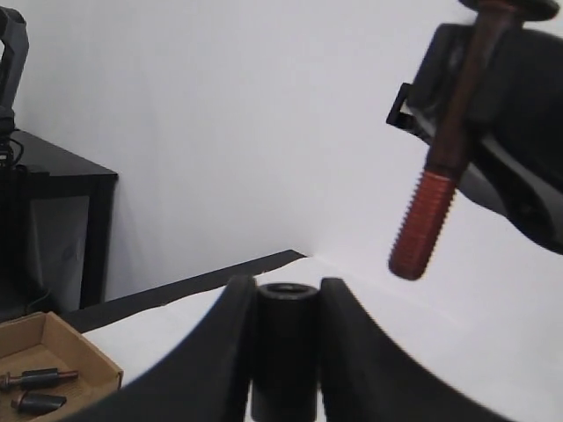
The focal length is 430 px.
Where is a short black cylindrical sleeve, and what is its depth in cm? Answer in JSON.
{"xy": [283, 352], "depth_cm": 10.2}
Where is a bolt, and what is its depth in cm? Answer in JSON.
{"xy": [435, 168], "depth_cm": 10.5}
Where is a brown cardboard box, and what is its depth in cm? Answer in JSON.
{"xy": [62, 338], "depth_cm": 50.8}
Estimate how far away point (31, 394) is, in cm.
43.1
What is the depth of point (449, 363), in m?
0.634
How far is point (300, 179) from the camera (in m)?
0.960
